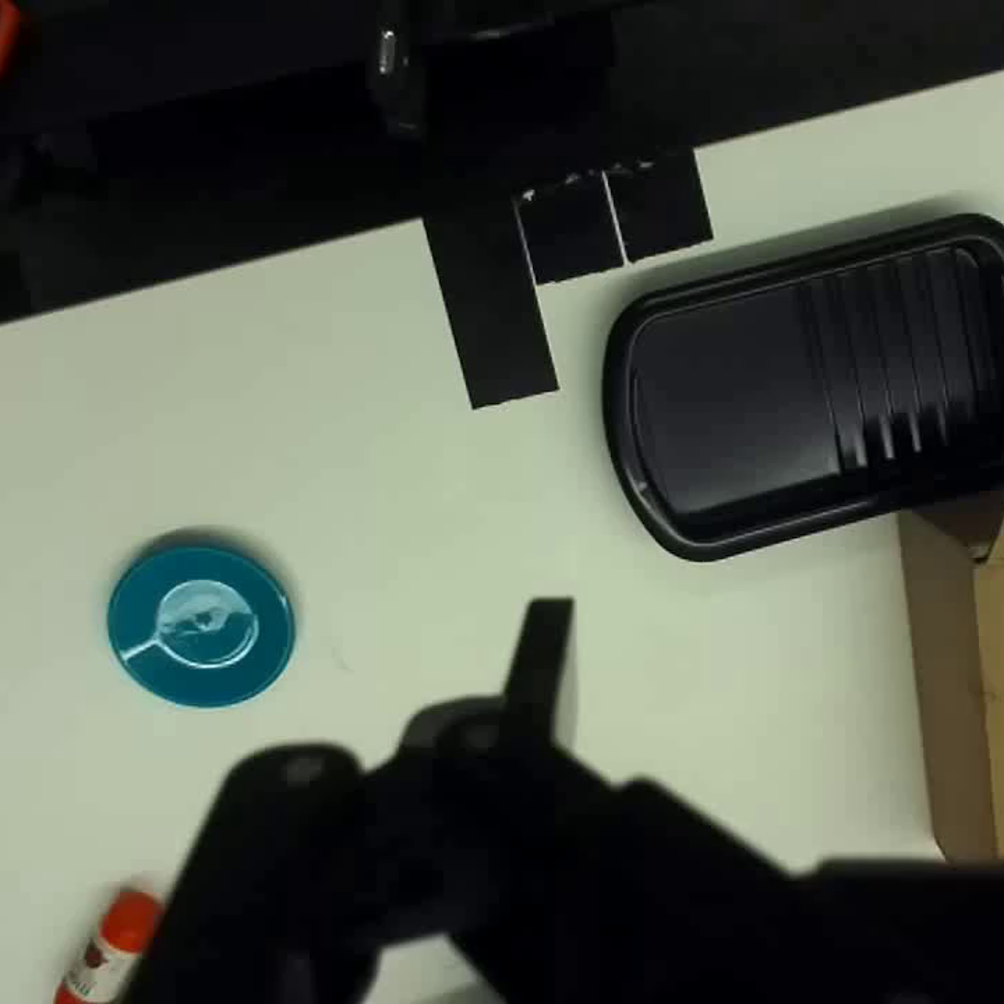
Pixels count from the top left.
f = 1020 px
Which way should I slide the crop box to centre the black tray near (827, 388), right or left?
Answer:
right
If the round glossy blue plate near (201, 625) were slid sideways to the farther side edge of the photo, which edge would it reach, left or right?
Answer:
right
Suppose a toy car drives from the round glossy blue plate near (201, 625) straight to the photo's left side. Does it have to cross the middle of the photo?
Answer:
no
